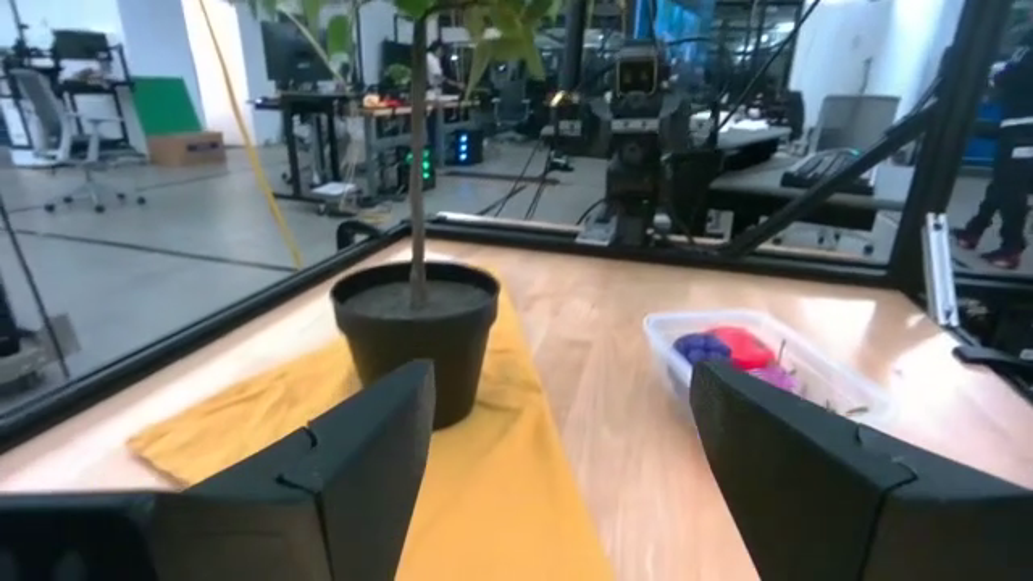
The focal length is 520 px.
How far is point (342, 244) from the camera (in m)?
0.790
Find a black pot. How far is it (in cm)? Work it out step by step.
Pixel: (396, 336)
Opposite edges: (336, 318), (483, 355)
Span in the image = sqrt((483 - 336)^2 + (355 - 318)^2) = 152 px
Real span: about 10.3 cm
Depth = focal length * real span / span in the image = 520 * 10.3 / 152 = 35.2 cm
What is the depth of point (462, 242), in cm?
82.7
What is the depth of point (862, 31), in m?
3.431
